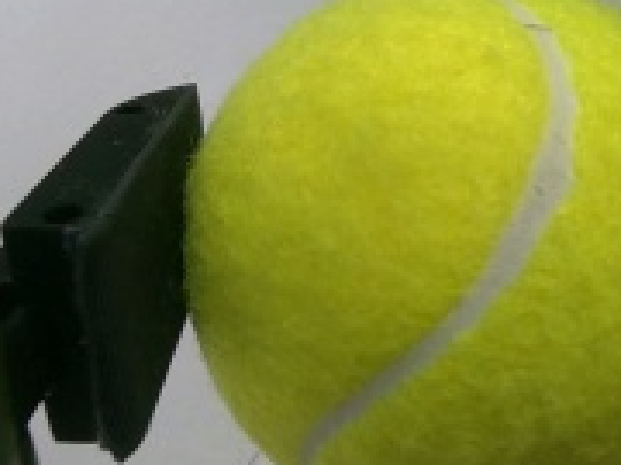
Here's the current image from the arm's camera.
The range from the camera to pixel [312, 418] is 3 in.
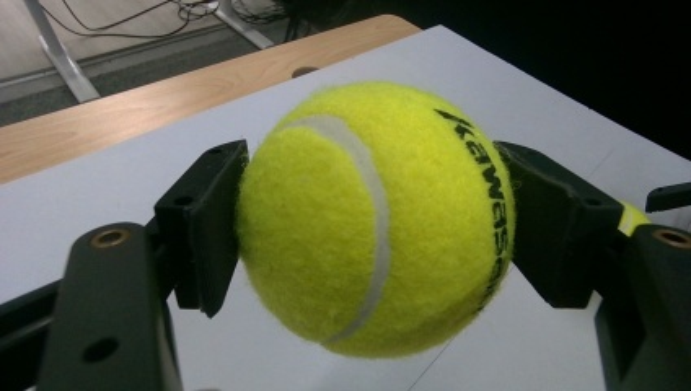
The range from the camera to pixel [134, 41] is 65 in.
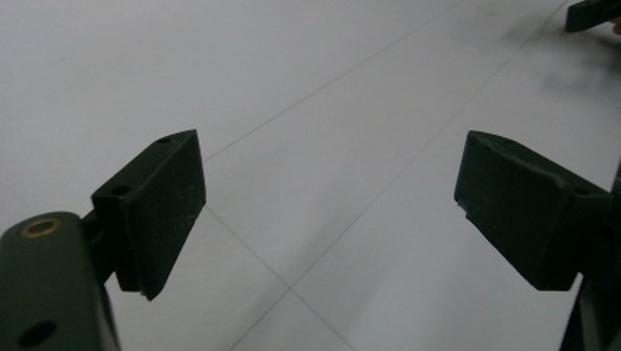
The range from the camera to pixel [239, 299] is 6 in.
